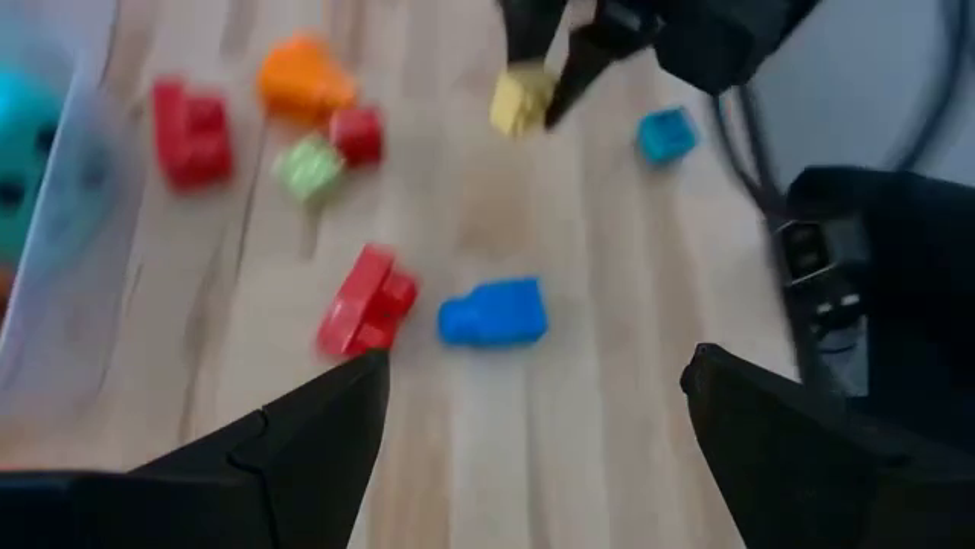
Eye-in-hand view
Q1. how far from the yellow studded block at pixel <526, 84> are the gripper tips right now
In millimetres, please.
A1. ~204 millimetres

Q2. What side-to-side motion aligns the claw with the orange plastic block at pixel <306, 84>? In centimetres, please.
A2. Left by 13 centimetres

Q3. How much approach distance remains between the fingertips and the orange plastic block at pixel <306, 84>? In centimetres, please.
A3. ~25 centimetres

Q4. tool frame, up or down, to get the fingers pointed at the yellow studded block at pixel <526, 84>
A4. Up

